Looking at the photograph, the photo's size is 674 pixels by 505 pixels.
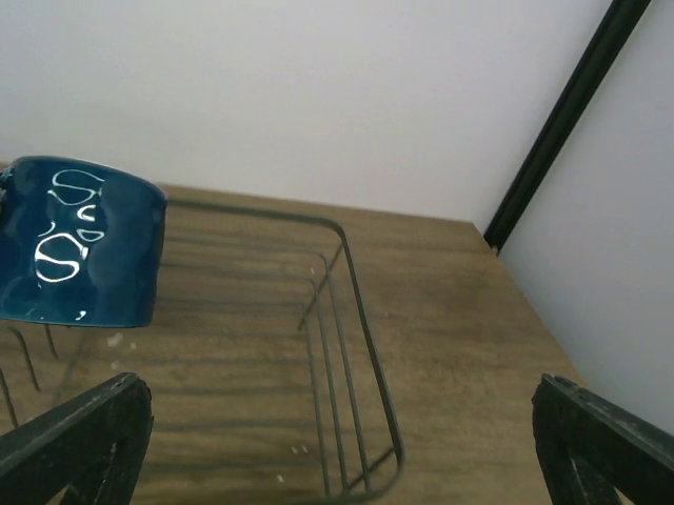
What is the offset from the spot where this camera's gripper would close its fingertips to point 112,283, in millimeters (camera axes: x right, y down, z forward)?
(-126, -17, 133)

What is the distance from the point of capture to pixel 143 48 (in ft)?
1.56

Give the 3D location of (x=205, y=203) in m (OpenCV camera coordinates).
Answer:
(-0.173, -0.065, 0.549)

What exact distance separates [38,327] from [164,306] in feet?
0.34

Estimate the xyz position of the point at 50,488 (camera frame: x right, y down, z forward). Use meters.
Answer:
(-0.045, 0.037, 0.064)

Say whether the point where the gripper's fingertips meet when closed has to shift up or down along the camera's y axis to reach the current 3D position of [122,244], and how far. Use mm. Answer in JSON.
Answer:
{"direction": "up", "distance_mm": 39}

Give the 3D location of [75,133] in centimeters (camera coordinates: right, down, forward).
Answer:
(-33.6, -15.4, 52.6)

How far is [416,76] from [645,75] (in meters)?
0.27

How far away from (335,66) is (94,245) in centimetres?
40.3

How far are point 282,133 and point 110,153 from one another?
233 millimetres

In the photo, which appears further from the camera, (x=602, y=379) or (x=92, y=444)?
(x=602, y=379)

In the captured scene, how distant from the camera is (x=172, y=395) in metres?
0.34

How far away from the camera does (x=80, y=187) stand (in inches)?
8.63

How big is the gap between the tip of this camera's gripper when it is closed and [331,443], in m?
0.27

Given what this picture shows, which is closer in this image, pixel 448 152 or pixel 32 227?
pixel 32 227

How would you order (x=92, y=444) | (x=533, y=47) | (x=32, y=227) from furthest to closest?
(x=533, y=47) → (x=32, y=227) → (x=92, y=444)

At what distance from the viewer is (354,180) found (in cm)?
63.0

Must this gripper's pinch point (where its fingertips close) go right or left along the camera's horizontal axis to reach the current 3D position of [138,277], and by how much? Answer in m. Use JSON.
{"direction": "left", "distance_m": 0.117}

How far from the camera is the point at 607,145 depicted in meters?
0.53

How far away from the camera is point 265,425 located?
0.34 metres

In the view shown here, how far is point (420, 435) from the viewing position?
1.182 ft

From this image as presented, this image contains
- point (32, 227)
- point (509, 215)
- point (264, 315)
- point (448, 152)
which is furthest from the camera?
point (509, 215)

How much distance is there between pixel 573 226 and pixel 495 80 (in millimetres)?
232

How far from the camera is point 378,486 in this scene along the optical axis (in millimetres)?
315

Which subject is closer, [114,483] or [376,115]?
[114,483]

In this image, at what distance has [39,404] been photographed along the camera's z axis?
0.31 m

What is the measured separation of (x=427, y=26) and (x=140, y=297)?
465mm
